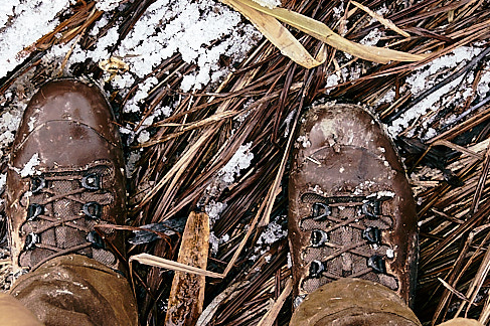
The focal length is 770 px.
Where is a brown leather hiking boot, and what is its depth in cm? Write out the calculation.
Pixel: (350, 203)
Edge pixels: (329, 105), (367, 280)
Span in the image = √((367 − 329)² + (280 − 105)²) = 179 px
Actual span ≈ 17.1 cm
Depth = focal length × actual span / span in the image = 770 × 17.1 / 179 = 73.6 cm
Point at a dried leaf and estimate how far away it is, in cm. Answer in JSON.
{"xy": [297, 22], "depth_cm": 70.6}
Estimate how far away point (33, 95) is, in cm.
77.2
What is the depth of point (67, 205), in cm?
75.9
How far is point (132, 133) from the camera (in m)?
0.77
